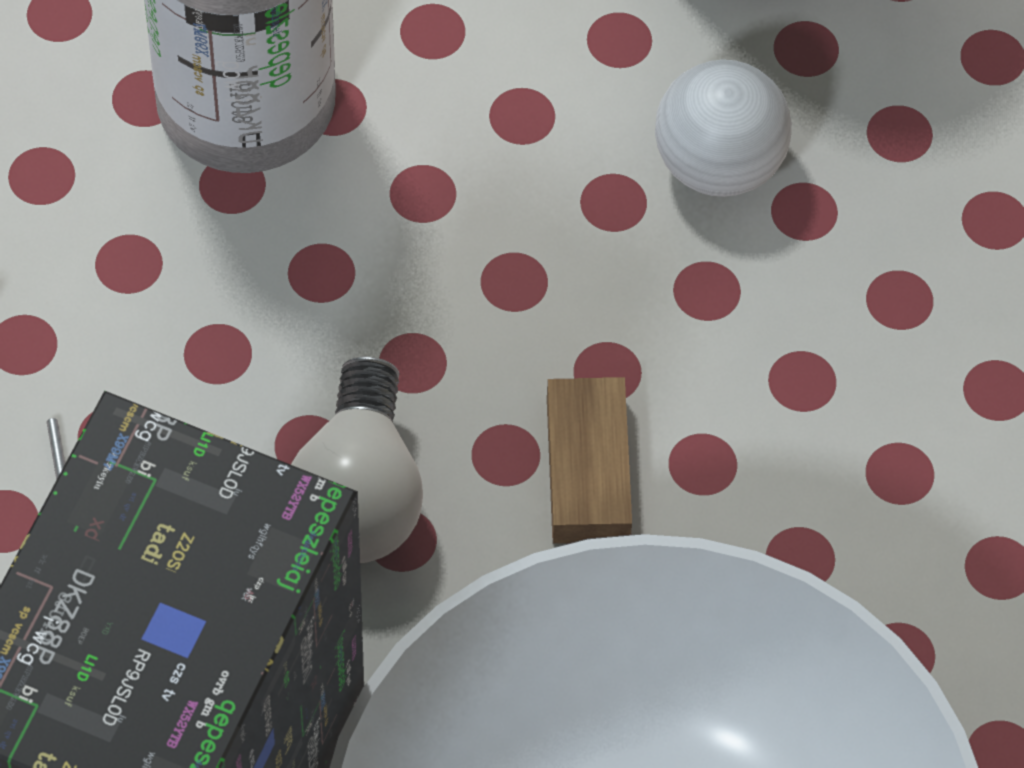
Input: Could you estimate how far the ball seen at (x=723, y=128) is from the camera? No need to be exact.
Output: 117 centimeters
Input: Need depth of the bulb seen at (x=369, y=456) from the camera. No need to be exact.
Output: 112 centimeters
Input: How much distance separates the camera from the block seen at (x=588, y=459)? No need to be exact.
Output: 115 centimeters
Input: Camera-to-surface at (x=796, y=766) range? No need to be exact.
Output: 111 centimeters
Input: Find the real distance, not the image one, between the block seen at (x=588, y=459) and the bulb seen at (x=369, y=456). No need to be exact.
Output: 7 centimeters
